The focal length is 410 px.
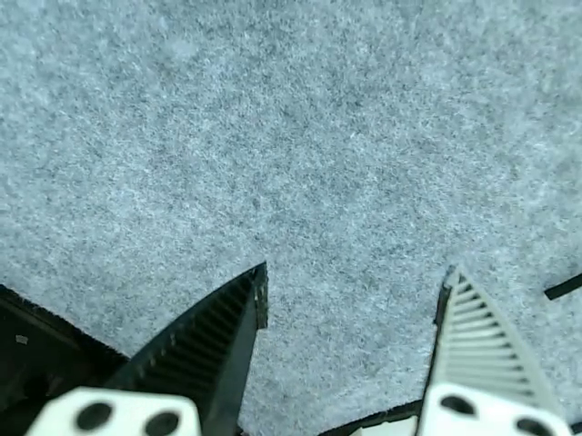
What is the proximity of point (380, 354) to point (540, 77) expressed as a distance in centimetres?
13.6

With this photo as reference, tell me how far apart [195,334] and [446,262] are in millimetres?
124

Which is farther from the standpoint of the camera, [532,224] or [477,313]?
[532,224]

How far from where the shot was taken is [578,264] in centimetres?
18.1

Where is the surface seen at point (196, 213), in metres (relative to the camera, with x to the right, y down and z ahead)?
(-0.040, -0.002, 0.176)

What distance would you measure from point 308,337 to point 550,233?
0.382 ft

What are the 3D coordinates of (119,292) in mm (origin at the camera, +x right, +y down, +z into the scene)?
(-80, 35, 193)

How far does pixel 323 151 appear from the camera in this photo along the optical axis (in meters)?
0.163

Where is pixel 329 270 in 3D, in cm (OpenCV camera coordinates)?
(1.7, 2.3, 18.5)

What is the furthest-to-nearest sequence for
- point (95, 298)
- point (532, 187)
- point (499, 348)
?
point (95, 298) → point (532, 187) → point (499, 348)

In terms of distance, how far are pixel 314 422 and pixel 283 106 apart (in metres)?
0.162

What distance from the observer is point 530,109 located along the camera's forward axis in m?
0.155

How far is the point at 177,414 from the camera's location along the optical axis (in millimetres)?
73

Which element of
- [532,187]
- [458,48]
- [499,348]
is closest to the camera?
[499,348]

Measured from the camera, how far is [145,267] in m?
0.187

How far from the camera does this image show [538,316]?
0.632 ft

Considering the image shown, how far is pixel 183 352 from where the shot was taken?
0.299 feet

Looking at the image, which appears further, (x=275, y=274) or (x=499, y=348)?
(x=275, y=274)

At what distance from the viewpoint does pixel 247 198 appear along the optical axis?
0.566 feet

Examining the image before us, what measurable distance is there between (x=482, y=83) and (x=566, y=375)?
15.6cm

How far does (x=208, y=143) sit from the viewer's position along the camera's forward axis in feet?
0.535

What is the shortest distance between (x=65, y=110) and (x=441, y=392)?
16.0cm
